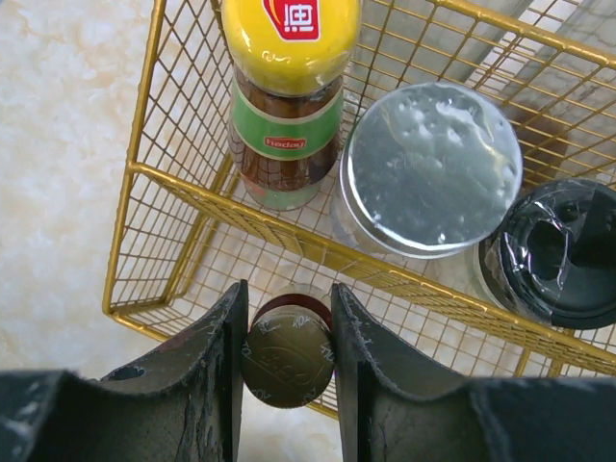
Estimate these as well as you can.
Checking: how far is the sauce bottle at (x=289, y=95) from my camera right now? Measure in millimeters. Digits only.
108
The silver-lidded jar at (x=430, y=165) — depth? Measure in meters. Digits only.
0.131
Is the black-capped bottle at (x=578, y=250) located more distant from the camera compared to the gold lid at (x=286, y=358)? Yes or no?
yes
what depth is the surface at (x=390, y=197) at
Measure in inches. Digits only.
5.2
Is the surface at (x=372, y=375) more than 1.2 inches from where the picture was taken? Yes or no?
yes
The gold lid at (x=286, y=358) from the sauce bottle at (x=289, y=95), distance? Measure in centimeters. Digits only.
7.2
